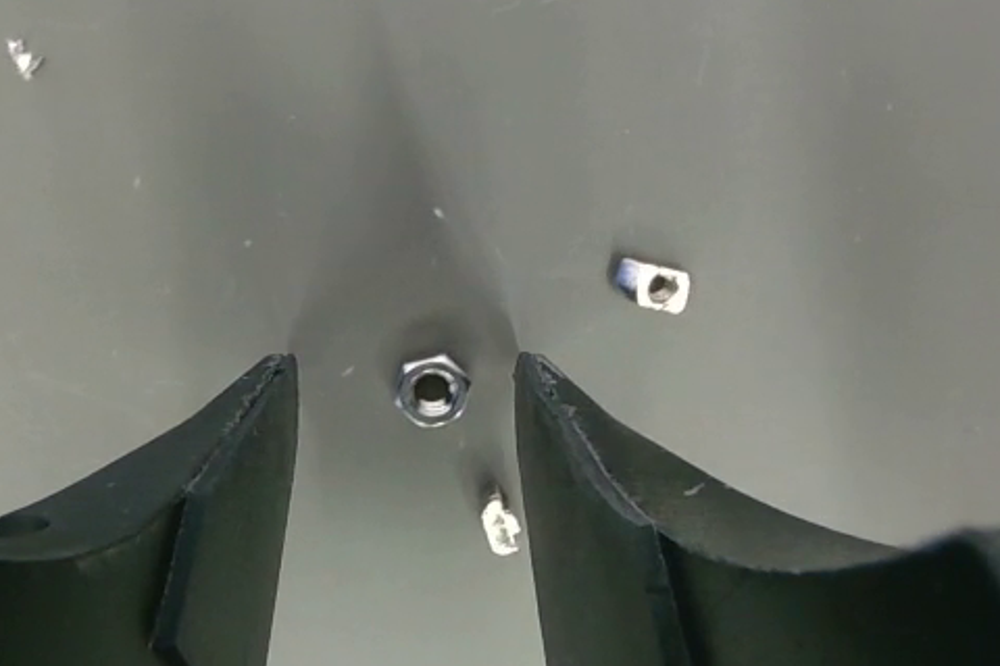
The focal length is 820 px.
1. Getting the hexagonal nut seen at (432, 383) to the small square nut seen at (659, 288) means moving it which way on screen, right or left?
Right.
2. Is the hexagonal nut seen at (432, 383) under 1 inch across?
Yep.
